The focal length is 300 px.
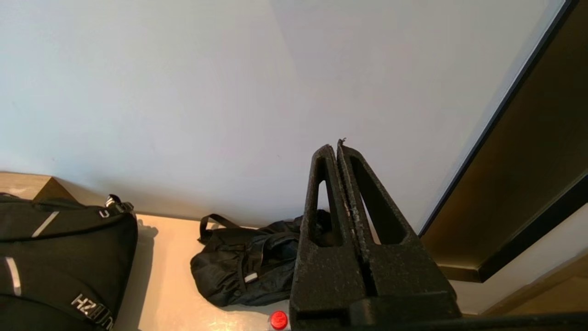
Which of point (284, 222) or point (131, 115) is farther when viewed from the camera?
point (284, 222)

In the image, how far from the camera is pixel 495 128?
0.588m

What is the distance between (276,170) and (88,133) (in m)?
0.482

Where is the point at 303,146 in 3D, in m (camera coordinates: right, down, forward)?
(0.018, -0.047, 0.685)

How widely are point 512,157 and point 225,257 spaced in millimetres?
743

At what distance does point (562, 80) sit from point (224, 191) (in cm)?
78.4

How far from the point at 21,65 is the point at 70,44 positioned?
0.150 meters

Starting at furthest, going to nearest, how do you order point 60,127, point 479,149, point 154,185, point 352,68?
point 154,185 → point 60,127 → point 479,149 → point 352,68

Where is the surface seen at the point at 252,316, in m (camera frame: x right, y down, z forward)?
(-0.116, 0.399, 0.793)

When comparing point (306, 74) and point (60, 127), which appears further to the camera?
point (60, 127)

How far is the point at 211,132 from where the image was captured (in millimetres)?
684

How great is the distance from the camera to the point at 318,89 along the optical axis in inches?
22.31

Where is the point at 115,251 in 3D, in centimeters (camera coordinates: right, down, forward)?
(-46.6, 21.6, 75.8)

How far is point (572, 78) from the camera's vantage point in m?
0.498

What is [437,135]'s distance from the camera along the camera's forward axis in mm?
618

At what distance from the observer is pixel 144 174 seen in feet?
2.779

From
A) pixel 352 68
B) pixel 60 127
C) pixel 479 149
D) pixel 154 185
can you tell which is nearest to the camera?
pixel 352 68

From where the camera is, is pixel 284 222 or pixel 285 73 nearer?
pixel 285 73

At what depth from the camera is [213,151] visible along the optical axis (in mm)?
736

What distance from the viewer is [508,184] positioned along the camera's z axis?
0.726 metres

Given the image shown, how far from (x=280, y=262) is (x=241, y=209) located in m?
0.223

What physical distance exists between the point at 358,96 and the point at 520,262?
1.010 m

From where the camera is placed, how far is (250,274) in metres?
0.774
